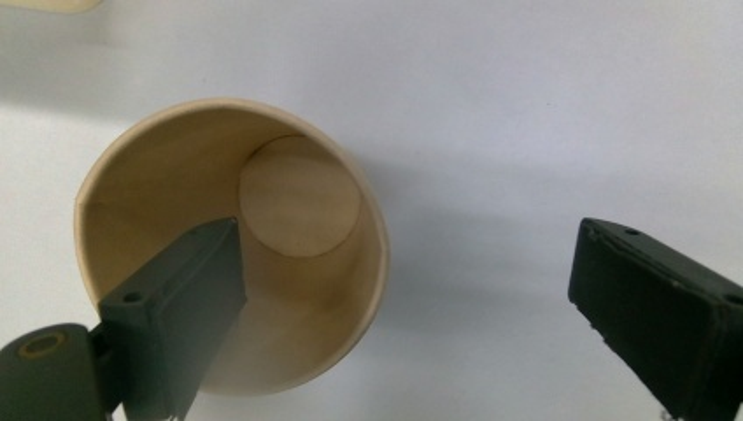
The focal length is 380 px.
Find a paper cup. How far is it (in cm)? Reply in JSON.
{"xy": [300, 200], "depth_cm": 16.3}
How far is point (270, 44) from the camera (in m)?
0.154
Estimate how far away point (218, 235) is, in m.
0.083
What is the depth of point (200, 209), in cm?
13.6
